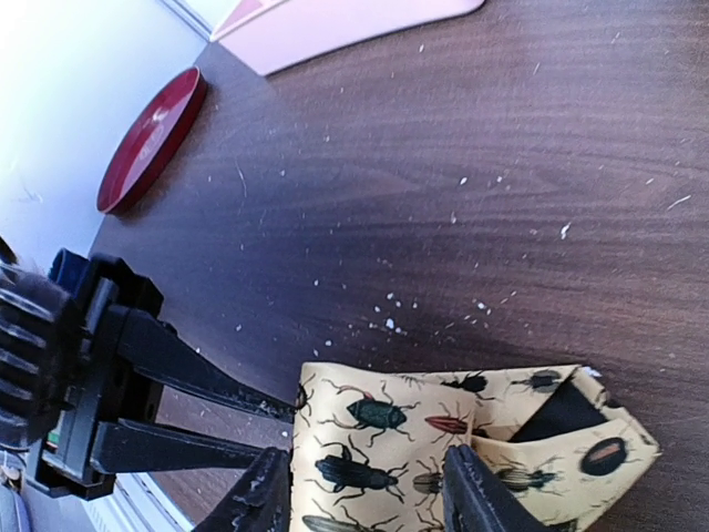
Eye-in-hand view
[request] Distance, please: fingertips to the pink box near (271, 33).
[reply] 39.1 centimetres
